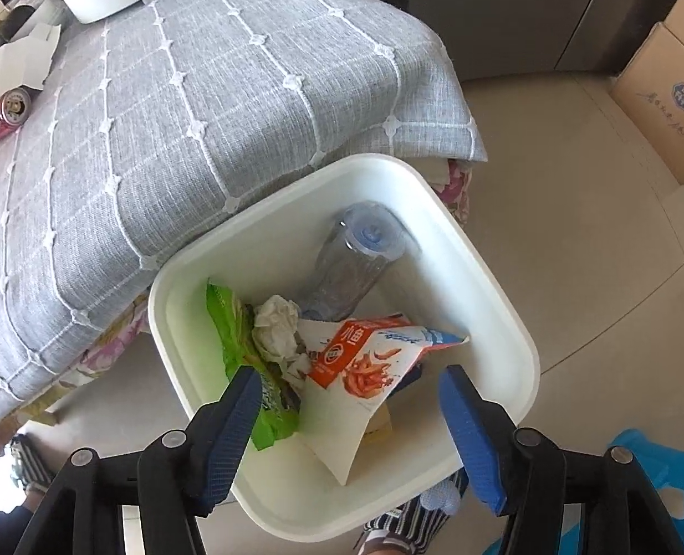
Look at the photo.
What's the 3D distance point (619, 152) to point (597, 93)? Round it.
The estimated distance from point (597, 93) to point (619, 152) is 20 cm.

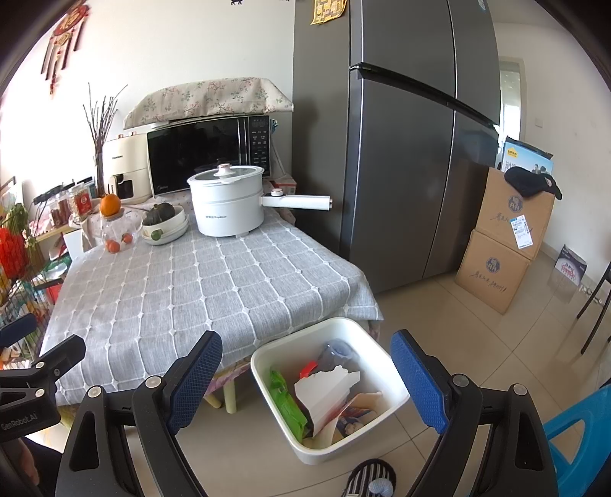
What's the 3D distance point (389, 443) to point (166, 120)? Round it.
The estimated distance from point (166, 120) to point (389, 443) is 116 cm.

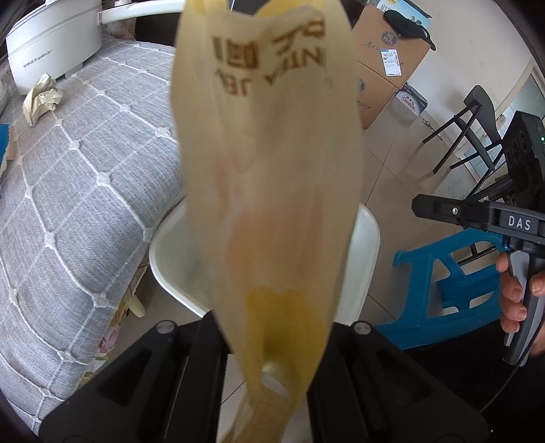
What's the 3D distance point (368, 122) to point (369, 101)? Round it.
The estimated distance from point (369, 101) to point (368, 122) is 12 cm.

